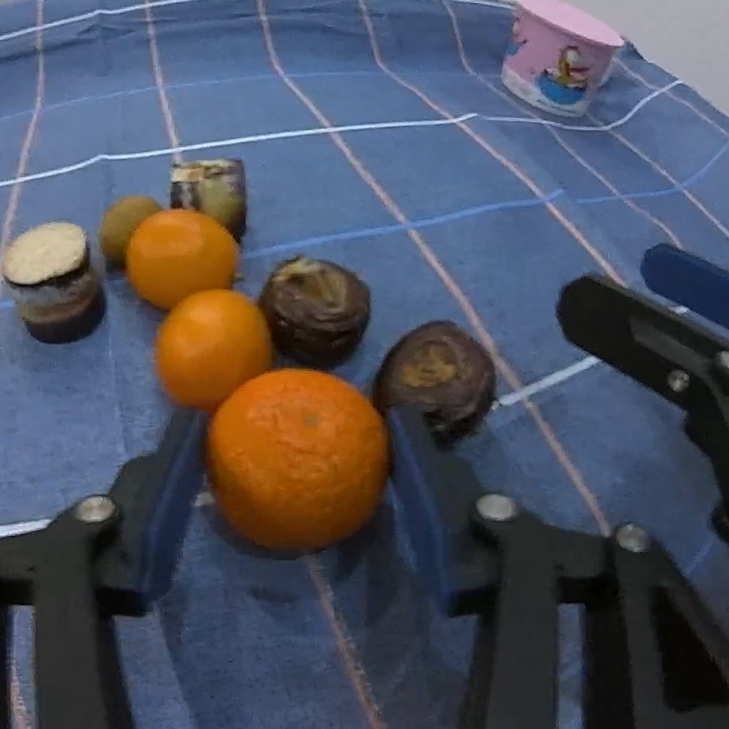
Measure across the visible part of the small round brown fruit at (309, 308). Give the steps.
Physical size ≈ 3.5 cm
Endpoints: (263, 289), (363, 332)
Apparent size = sqrt((363 - 263)^2 + (332 - 289)^2) = 109 px
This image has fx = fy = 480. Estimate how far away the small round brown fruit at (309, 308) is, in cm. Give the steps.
Distance from the camera = focal length * physical size / apparent size = 480 * 3.5 / 109 = 15.4 cm
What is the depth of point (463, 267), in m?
0.20
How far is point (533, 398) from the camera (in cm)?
15.2
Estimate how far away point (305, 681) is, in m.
0.09
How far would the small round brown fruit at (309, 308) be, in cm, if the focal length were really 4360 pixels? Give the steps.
Distance from the camera = focal length * physical size / apparent size = 4360 * 3.5 / 109 = 140.0 cm
